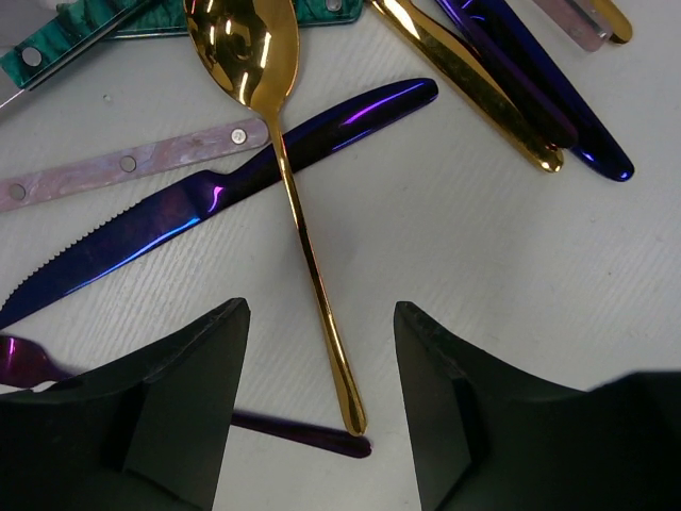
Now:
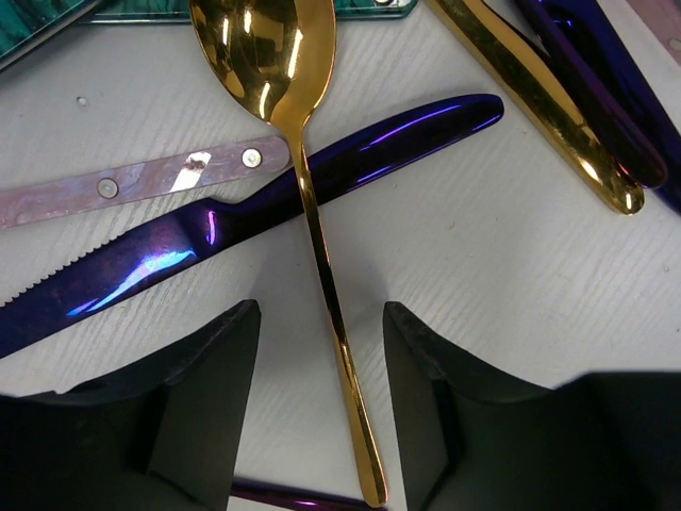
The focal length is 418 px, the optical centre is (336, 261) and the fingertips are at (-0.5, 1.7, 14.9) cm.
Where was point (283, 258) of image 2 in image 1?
[268, 217]
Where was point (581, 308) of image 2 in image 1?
[525, 256]
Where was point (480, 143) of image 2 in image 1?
[422, 118]
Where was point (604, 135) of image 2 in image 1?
[524, 107]
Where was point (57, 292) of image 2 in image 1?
[89, 250]
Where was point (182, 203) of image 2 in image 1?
[186, 175]
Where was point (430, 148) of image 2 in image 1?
[381, 123]
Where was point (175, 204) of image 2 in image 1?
[180, 176]
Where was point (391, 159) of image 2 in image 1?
[350, 134]
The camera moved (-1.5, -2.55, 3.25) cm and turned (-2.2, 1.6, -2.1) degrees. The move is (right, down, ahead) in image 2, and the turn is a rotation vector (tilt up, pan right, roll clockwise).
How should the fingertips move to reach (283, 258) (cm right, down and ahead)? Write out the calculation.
Match in image 1: (268, 217)
Lens distortion: small
Without the rotation = (268, 217) rotated by (2.2, -1.6, 2.1) degrees = (258, 198)
Shift in y = 198 - 258 = -60 px
Pixels from centre = 198 - 261 = -63 px
Depth = (focal length * move down - pixels from centre * move ahead) / shift = (418 * (-2.55) - (-63) * 3.25) / (-60) = (-1065.9 - (-204.75)) / (-60) = -861.15 / (-60) = 14.4 cm
Right of the camera = (x - centre x) * depth / focal length = (283 - 336) * 14.4 / 418 = -1.8 cm
Down from the camera = (y - centre y) * depth / focal length = (258 - 261) * 14.4 / 418 = -0.1 cm
Offset = (right, down, depth) - fingertips = (-1.8, -0.1, 14.4) - (-0.5, 1.7, 14.9) = (-1.3, -1.8, -0.5) cm
Between the fingers? maybe
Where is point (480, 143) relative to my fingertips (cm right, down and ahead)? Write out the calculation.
Match in image 1: (422, 118)
Lens distortion: small
Without the rotation = (422, 118) rotated by (2.2, -1.6, 2.1) degrees = (417, 104)
Shift in x = 417 - 480 = -63 px
Pixels from centre = 417 - 336 = 81 px
Depth = (focal length * move right - pixels from centre * move ahead) / shift = (418 * (-1.5) - 81 * 3.25) / (-63) = (-627 - 263.25) / (-63) = -890.25 / (-63) = 14.1 cm
Right of the camera = (x - centre x) * depth / focal length = (480 - 336) * 14.1 / 418 = 4.9 cm
Down from the camera = (y - centre y) * depth / focal length = (143 - 261) * 14.1 / 418 = -4.0 cm
Offset = (right, down, depth) - fingertips = (4.9, -4.0, 14.1) - (-0.5, 1.7, 14.9) = (5.4, -5.7, -0.8) cm
Between the fingers? no
